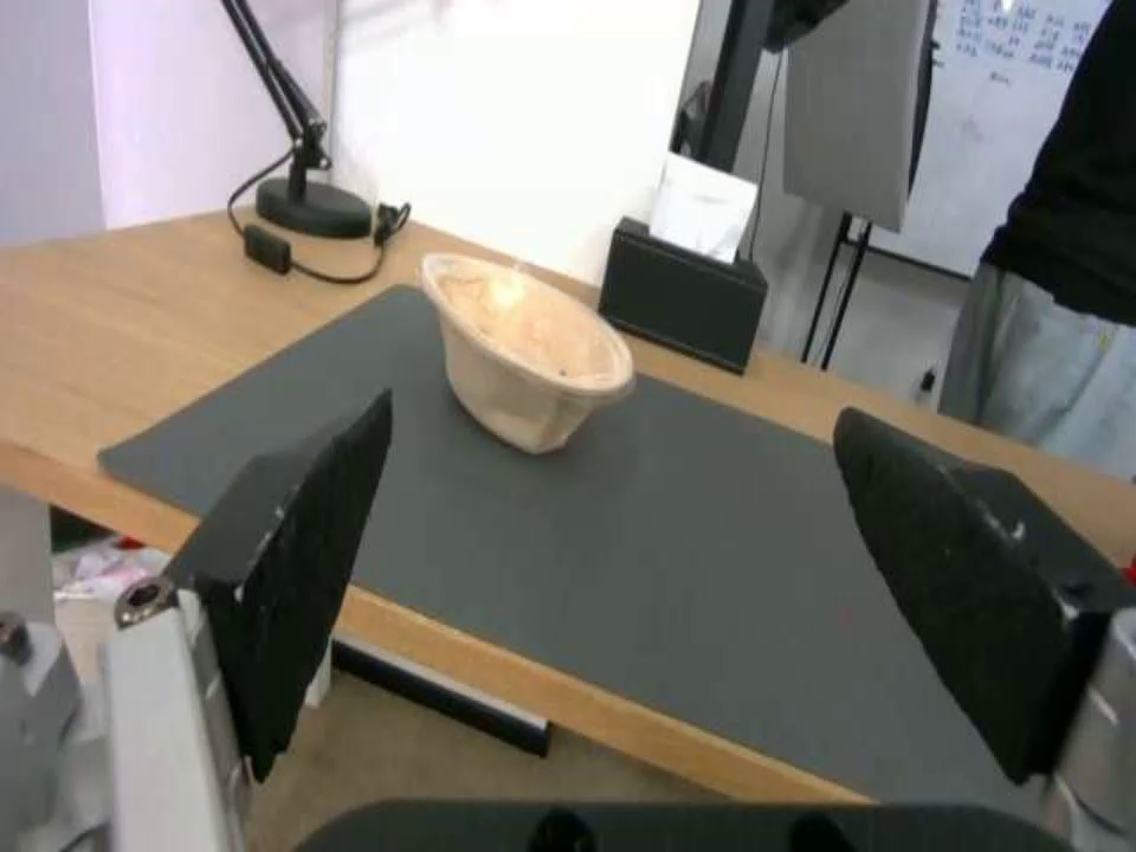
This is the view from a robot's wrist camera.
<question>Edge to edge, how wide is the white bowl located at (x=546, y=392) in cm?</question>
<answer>17.5cm</answer>
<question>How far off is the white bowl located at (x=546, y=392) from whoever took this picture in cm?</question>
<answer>38.1cm</answer>
